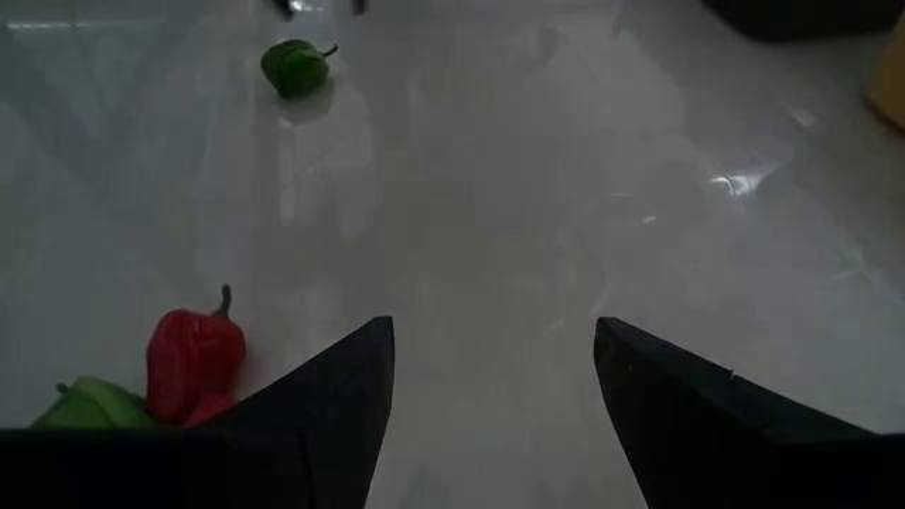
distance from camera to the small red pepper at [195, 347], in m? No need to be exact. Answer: Approximately 0.15 m
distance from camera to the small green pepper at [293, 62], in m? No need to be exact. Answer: Approximately 0.25 m
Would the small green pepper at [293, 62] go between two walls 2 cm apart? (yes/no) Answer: No
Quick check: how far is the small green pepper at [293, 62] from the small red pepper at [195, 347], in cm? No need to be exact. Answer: Approximately 17 cm
